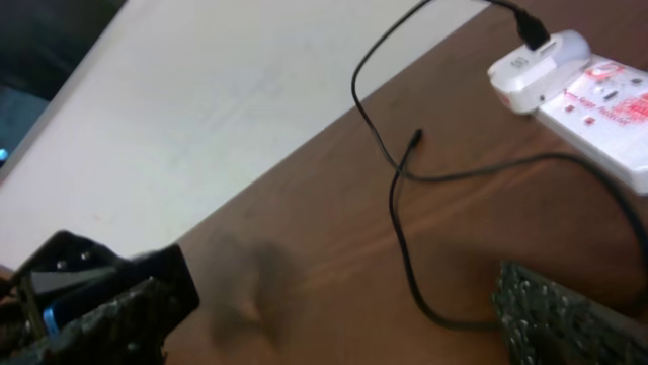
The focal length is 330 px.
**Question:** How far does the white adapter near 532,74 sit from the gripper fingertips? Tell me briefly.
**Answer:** Looks like 26.6 cm.

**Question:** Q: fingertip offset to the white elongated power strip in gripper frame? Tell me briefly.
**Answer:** 19.6 cm right, 1.9 cm up and 16.0 cm forward to get there.

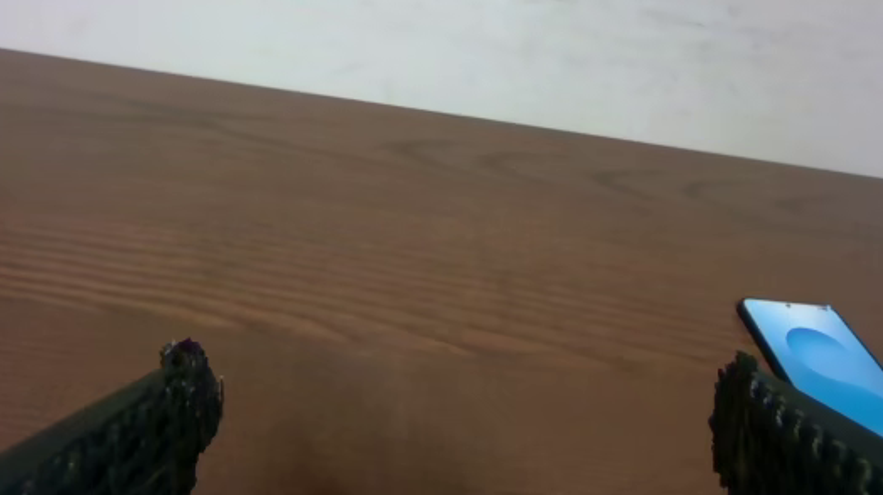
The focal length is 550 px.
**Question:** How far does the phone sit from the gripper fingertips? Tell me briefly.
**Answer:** Looks like 35.9 cm.

